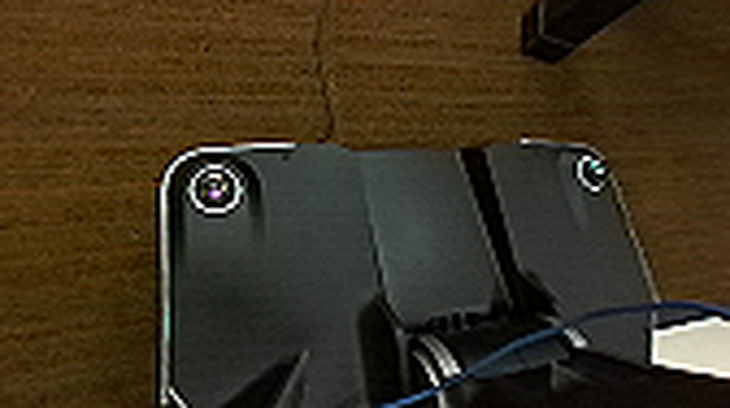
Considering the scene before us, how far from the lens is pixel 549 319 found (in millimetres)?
433

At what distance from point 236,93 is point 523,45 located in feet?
2.201

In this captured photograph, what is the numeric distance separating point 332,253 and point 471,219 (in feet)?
0.719

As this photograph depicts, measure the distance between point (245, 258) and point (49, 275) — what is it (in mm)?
299

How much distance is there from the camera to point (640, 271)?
0.601 m

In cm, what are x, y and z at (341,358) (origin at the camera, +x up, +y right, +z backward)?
(-16.5, -2.5, -42.2)

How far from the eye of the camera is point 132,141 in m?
0.638

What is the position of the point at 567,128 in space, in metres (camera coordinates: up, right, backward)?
(0.177, 0.468, -0.912)

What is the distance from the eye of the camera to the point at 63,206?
0.538 m

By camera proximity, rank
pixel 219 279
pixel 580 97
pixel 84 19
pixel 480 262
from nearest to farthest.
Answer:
pixel 219 279 < pixel 480 262 < pixel 84 19 < pixel 580 97

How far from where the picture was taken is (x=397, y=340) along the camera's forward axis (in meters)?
0.415

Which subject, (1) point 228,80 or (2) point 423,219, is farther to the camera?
(1) point 228,80

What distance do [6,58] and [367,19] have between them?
62.9 centimetres

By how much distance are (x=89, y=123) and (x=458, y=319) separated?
0.663 m

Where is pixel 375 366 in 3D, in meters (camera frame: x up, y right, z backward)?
(-0.176, 0.012, -0.425)

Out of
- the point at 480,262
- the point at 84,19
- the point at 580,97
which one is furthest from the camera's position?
the point at 580,97

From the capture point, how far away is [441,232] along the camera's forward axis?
1.784 ft

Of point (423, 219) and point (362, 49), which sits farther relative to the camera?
point (362, 49)

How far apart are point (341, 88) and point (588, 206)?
50.3 centimetres

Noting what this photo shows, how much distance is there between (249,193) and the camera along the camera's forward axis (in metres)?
0.458

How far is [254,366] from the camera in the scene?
406 millimetres

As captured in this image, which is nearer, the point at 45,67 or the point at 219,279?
the point at 219,279

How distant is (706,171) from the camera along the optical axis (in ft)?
3.166
